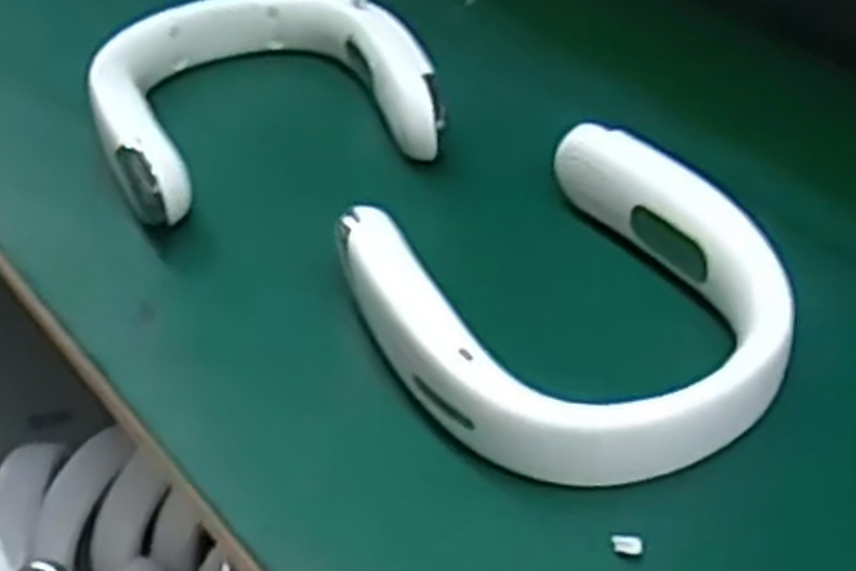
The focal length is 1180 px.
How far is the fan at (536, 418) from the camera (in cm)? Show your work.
Opposite edges: (401, 384), (774, 247)
Physical size ≈ 19.5 cm
Size in the image = sqrt((774 - 401)^2 + (384 - 247)^2) = 397 px
Depth = focal length * physical size / size in the image = 1180 * 19.5 / 397 = 58.0 cm
